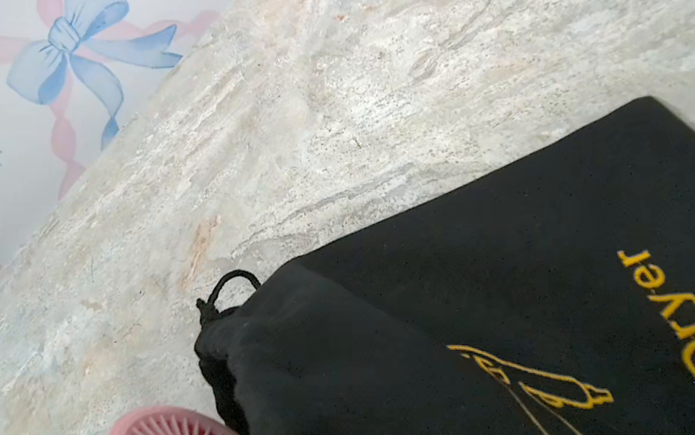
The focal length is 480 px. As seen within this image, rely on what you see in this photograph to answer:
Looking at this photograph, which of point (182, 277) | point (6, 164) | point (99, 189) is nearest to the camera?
point (182, 277)

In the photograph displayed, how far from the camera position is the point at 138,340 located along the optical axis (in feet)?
1.029

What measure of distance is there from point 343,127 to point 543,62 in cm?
12.0

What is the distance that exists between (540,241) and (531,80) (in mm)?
87

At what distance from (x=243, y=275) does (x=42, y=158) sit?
33.5cm

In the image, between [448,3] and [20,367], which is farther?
[20,367]

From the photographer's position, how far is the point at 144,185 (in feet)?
1.256

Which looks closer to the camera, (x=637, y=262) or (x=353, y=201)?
(x=637, y=262)

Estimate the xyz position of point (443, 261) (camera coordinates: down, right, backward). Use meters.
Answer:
(0.020, 0.045, -0.245)

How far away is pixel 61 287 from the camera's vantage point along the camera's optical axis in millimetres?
375

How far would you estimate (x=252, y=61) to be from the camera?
39.2 centimetres

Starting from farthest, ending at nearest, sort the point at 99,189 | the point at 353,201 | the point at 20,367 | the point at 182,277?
the point at 99,189 > the point at 20,367 > the point at 182,277 > the point at 353,201

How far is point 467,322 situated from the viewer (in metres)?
0.229

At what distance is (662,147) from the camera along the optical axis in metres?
0.226

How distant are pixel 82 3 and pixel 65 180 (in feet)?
0.575

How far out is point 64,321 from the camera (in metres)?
0.356

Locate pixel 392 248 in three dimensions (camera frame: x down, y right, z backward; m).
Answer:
(0.015, 0.022, -0.258)

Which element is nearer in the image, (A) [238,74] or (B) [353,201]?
(B) [353,201]

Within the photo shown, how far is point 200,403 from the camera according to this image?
27.1 cm

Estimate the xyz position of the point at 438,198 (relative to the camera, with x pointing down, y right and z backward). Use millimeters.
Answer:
(-10, 46, -262)

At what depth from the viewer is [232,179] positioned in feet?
1.122

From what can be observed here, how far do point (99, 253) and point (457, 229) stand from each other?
11.11 inches

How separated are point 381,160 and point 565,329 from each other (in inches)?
5.04
